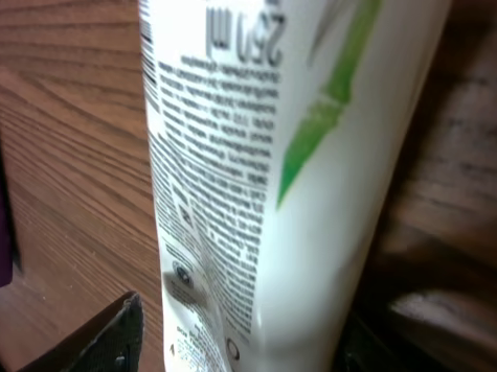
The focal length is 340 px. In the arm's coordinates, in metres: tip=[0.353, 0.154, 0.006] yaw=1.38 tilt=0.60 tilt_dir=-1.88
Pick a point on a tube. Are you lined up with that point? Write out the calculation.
Tube: at (261, 157)
Spot straight below the gripper: (270, 276)
Error right in the image ≈ 0.018 m (measured in the arm's xy plane; from this camera angle, the point appears left of the landing spot)
Error up in the image ≈ 0.051 m
Image right, in the arm's axes = (cos(yaw), sin(yaw)) = (cos(1.38), sin(1.38)) = (0.190, 0.982)
Image up, in the arm's axes = (-sin(yaw), cos(yaw)) = (-0.982, 0.190)
Move = error right × image right + error up × image up = 0.018 × (0.190, 0.982) + 0.051 × (-0.982, 0.190) = (-0.047, 0.027) m
Target = tip + move = (0.353, 0.154) + (-0.047, 0.027) = (0.306, 0.181) m
Length of the move = √((-0.047)² + 0.027²) = 0.054 m
Lined up (within 0.02 m)? 0.054 ≥ 0.02, so no
